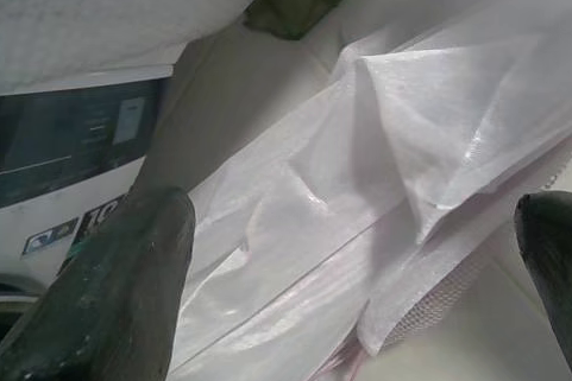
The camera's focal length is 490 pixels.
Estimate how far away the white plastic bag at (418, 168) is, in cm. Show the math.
Actual size ~ 14.7 cm
Opposite edges: (335, 79), (484, 239)
Apparent size = sqrt((484 - 335)**2 + (239 - 79)**2) = 219 px
Depth = focal length * actual size / apparent size = 490 * 14.7 / 219 = 32.9 cm
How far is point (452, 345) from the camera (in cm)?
40.4
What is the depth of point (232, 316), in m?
0.383
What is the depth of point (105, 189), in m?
0.402
